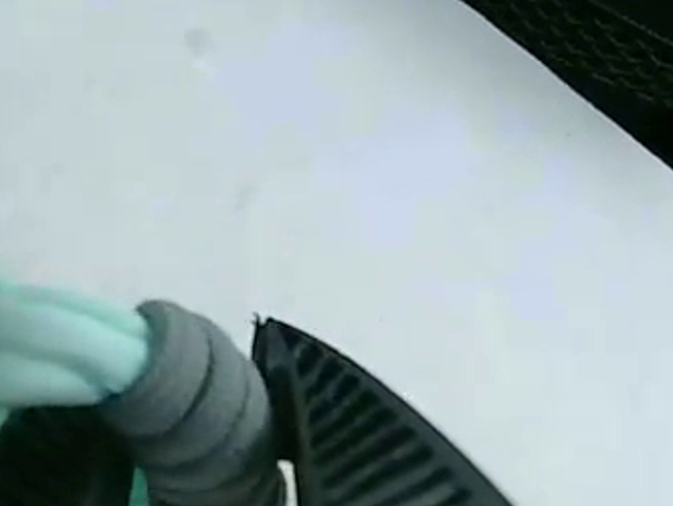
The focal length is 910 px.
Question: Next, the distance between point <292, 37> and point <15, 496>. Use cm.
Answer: 30.4 cm

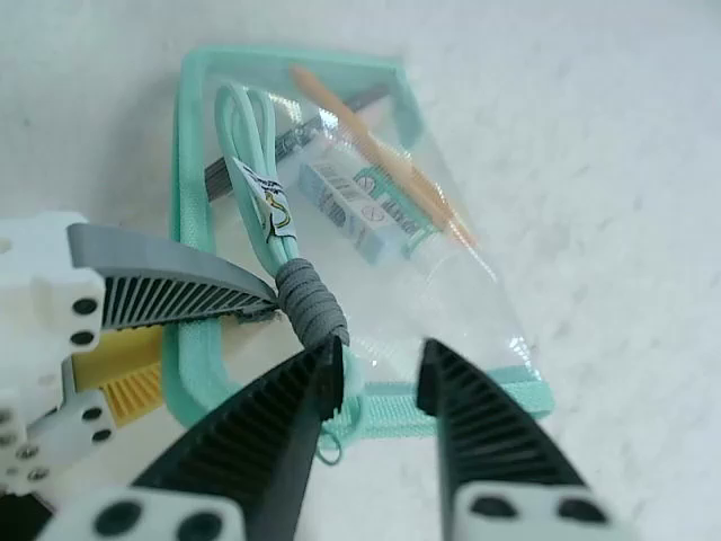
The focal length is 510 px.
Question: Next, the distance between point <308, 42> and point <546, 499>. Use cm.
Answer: 28.7 cm

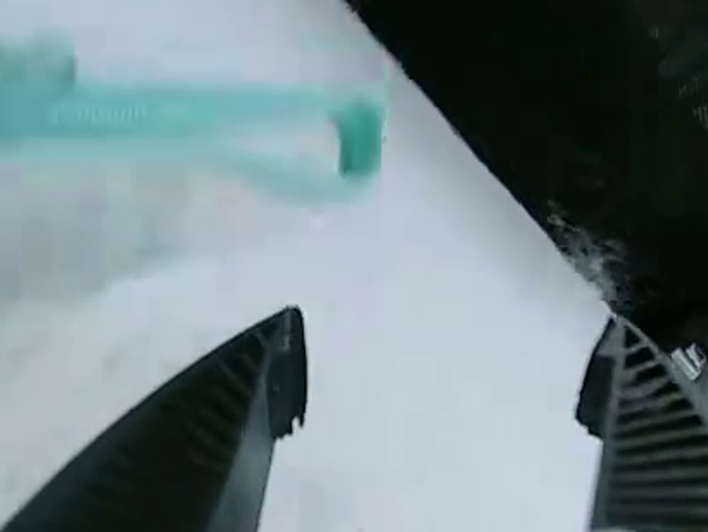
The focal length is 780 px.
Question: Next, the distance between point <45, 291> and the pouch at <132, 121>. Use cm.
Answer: 20.4 cm

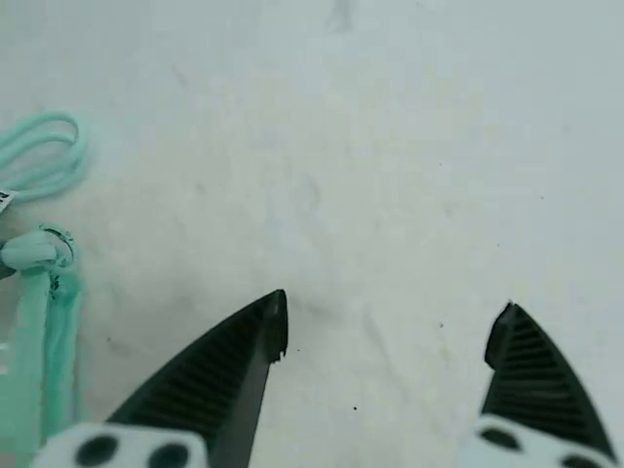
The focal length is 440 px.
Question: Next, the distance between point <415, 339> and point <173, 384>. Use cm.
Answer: 12.6 cm

